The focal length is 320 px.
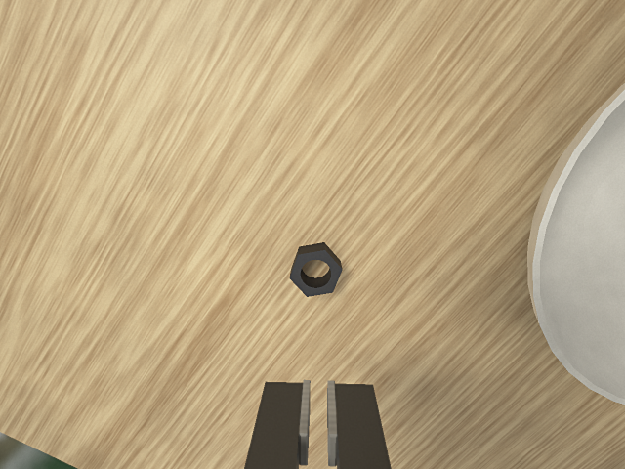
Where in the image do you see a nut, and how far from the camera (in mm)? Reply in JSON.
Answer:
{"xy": [315, 282], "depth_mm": 185}

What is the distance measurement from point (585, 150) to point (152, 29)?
8.59 inches

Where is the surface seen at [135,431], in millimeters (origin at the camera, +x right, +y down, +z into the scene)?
(-124, 138, 226)

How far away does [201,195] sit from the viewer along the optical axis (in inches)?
6.98

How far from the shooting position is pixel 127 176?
174mm

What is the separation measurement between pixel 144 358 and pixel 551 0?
0.973 feet

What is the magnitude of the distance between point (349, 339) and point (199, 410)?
0.379 ft

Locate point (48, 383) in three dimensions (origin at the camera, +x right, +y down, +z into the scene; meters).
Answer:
(-0.176, 0.099, 0.214)

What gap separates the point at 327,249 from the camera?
178 millimetres

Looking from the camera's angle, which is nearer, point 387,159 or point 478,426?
point 387,159

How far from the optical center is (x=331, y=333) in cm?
20.3

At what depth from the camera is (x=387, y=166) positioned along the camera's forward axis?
0.567 feet

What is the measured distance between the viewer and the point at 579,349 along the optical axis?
6.79 inches

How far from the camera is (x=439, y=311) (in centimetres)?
19.8

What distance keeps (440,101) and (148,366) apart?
9.28 inches

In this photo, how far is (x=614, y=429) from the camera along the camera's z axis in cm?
22.5

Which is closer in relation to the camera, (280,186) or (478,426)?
(280,186)
